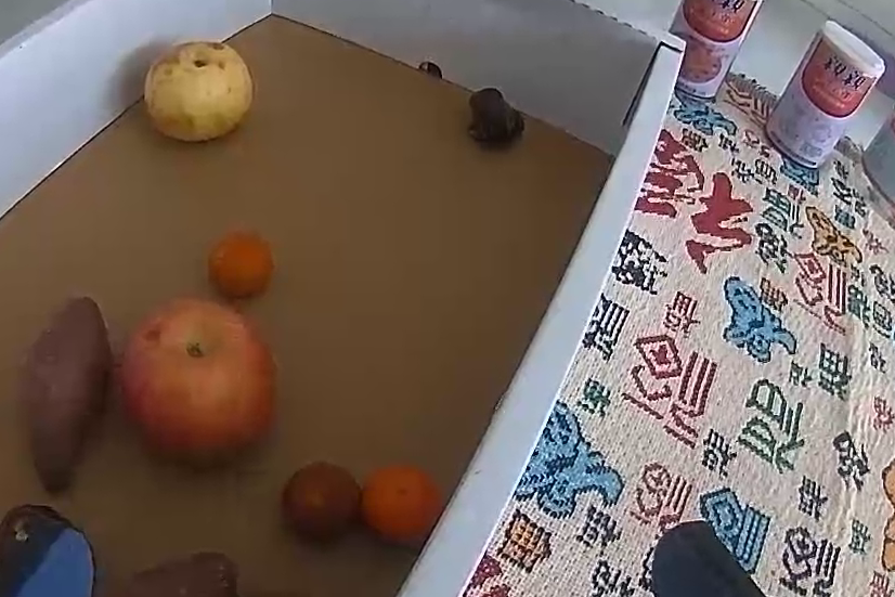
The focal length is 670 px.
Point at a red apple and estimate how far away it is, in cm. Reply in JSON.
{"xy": [197, 368], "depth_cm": 24.7}
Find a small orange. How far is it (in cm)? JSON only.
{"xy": [402, 501], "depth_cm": 25.6}
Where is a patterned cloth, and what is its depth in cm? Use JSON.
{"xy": [781, 374], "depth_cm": 34.4}
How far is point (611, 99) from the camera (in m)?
0.395
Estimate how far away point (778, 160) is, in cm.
45.9
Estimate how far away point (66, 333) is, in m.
0.270
